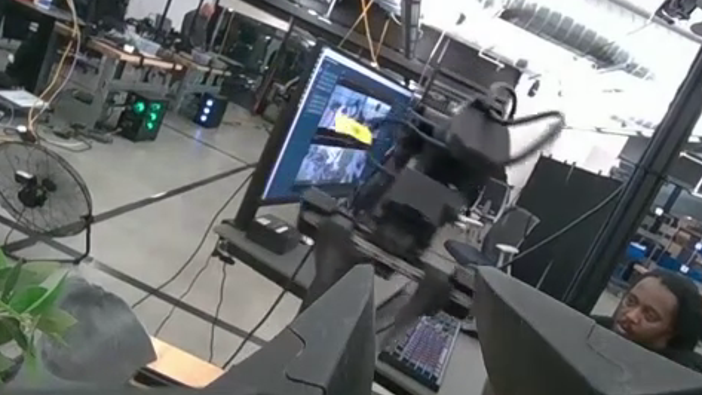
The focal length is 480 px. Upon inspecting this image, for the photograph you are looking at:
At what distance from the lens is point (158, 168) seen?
4455 mm

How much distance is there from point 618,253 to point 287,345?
708 millimetres

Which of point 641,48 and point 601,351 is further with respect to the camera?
point 641,48

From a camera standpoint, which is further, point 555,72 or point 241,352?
point 555,72

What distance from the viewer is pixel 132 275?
2.70m

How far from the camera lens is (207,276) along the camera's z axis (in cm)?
302.6

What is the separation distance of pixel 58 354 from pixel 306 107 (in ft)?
2.37

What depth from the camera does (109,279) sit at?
2.58m

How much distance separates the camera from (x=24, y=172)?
2.40 metres

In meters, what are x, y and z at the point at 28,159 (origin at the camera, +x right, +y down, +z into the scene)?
(-1.582, -0.186, 2.426)

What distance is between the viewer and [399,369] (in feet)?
3.71

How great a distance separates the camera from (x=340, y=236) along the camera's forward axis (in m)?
0.43

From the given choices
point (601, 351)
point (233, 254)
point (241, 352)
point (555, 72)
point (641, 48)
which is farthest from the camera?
point (555, 72)

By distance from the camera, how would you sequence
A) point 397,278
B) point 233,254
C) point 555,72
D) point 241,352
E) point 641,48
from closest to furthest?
point 397,278 < point 233,254 < point 241,352 < point 641,48 < point 555,72

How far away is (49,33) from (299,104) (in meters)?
3.76

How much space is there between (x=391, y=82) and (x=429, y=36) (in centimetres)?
391.8

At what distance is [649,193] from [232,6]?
5450 mm

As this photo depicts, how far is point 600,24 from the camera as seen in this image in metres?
3.83

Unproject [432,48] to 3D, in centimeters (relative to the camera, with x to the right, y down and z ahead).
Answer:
(87.4, -159.0, 507.9)

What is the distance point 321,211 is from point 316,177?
3.016 ft

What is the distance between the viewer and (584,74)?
4.56 metres

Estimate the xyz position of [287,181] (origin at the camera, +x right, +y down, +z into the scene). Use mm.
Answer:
(-160, -39, 1231)

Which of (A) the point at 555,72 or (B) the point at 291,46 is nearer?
(A) the point at 555,72
